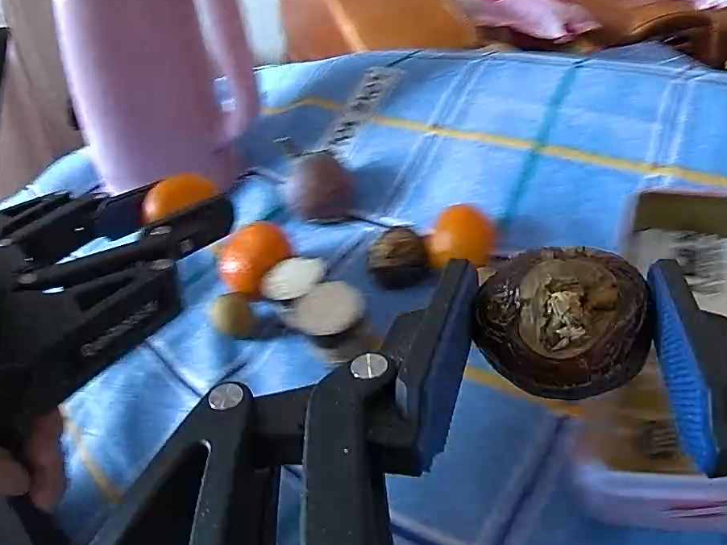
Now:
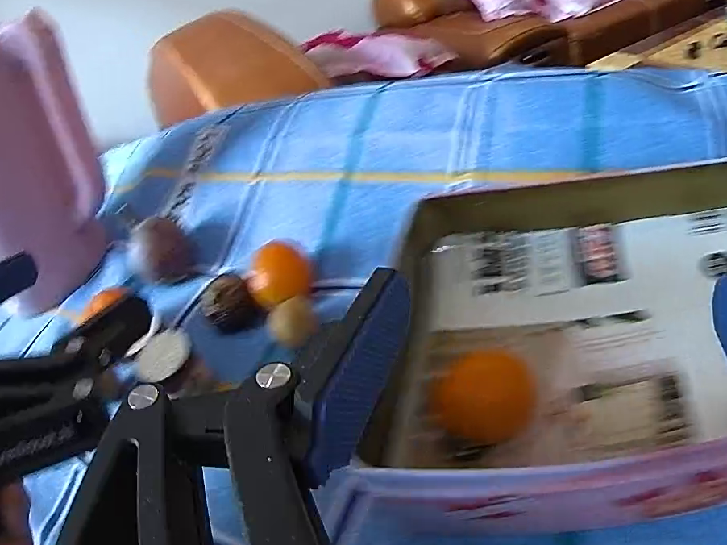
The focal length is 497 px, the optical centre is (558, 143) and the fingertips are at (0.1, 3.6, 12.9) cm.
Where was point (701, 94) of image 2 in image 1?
out of view
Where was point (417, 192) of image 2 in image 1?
[615, 178]
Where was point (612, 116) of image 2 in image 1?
out of view
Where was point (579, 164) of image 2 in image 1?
out of view
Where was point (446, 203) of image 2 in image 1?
[659, 199]
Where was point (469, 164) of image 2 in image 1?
[669, 159]
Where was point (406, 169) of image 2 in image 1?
[604, 152]
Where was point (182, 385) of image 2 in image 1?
[343, 342]
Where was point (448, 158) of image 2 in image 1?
[648, 148]
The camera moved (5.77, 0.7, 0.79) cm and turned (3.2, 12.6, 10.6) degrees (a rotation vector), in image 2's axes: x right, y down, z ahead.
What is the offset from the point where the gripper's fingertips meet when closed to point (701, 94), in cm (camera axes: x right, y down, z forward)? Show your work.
Same point in image 1: out of view, so can't triangulate
Estimated depth: about 30.7 cm
Right of the camera: about 9.1 cm
Down from the camera: about -3.1 cm
Offset = (right, down, depth) - fingertips = (9.1, -3.1, 30.7) - (0.1, 3.6, 12.9) = (9.0, -6.7, 17.8) cm
If I closed now, would that point be between the fingertips? no
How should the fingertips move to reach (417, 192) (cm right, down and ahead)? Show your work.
Same point in image 1: (615, 178)
Lens distortion: small
With the camera's turn undone = (615, 178) rotated by (-3.2, -12.6, -10.6) degrees = (514, 205)
Parallax in x = 514 - 417 = 97 px
Pixels from centre = 514 - 558 = -44 px
Depth = (focal length * move right - pixels from centre * move ahead) / parallax = (497 * 5.77 - (-44) * 0.79) / 97 = (2867.69 - (-34.76)) / 97 = 2902.45 / 97 = 29.9 cm
Right of the camera: about -8.7 cm
Down from the camera: about 3.0 cm
Offset = (right, down, depth) - fingertips = (-8.7, 3.0, 29.9) - (0.1, 3.6, 12.9) = (-8.8, -0.6, 17.0) cm
If I closed now, would that point be between the fingertips? no
